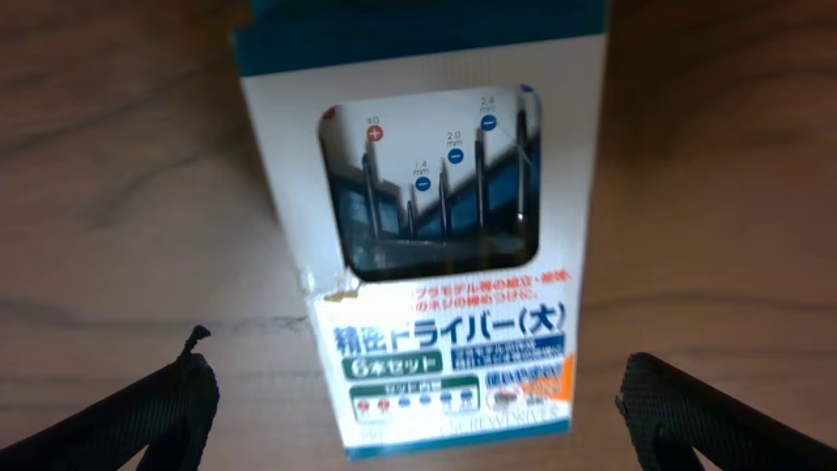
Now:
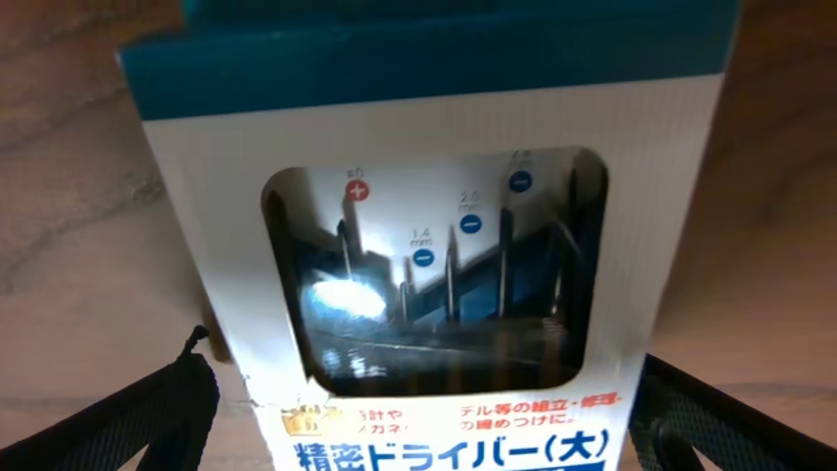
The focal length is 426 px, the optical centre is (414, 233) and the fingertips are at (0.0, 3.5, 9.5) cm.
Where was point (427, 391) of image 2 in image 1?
[429, 273]
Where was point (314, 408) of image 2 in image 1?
[349, 292]
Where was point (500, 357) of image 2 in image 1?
[481, 251]
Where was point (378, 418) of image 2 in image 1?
[396, 298]
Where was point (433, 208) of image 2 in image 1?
[428, 144]
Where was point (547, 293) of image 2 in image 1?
[513, 206]
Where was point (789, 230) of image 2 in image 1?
[685, 161]
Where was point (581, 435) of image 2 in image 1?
[544, 307]
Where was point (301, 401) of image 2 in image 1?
[340, 285]
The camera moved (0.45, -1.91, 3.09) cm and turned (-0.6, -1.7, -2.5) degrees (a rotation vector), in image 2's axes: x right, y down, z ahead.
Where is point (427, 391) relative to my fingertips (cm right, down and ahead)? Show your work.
Match in image 1: (429, 273)
Lens distortion: small
Corrected for the turn = (429, 273) rotated by (0.6, 1.7, 2.5) degrees = (440, 269)
Shift in y = 269 - 391 = -122 px
Pixels from centre = 269 - 233 = 36 px
Depth = (focal length × move down - pixels from centre × move ahead) / shift = (426 × (-1.91) - 36 × 3.09) / (-122) = (-813.66 - 111.24) / (-122) = -924.9 / (-122) = 7.6 cm
Right of the camera = (x - centre x) × depth / focal length = (427 - 414) × 7.6 / 426 = 0.2 cm
Down from the camera = (y - centre y) × depth / focal length = (391 - 233) × 7.6 / 426 = 2.8 cm
Offset = (right, down, depth) - fingertips = (0.2, 2.8, 7.6) - (0.0, 3.5, 9.5) = (0.2, -0.7, -1.9) cm
Between the fingers? maybe
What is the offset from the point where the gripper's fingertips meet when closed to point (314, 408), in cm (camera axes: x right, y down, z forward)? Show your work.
Match in image 1: (349, 292)
Lens distortion: small
Corrected for the turn = (349, 292) rotated by (0.6, 1.7, 2.5) degrees = (360, 285)
Shift in y = 285 - 408 = -123 px
Pixels from centre = 285 - 233 = 52 px
Depth = (focal length × move down - pixels from centre × move ahead) / shift = (426 × (-1.91) - 52 × 3.09) / (-123) = (-813.66 - 160.68) / (-123) = -974.34 / (-123) = 7.9 cm
Right of the camera = (x - centre x) × depth / focal length = (314 - 414) × 7.9 / 426 = -1.9 cm
Down from the camera = (y - centre y) × depth / focal length = (408 - 233) × 7.9 / 426 = 3.2 cm
Offset = (right, down, depth) - fingertips = (-1.9, 3.2, 7.9) - (0.0, 3.5, 9.5) = (-1.9, -0.3, -1.6) cm
Between the fingers? yes
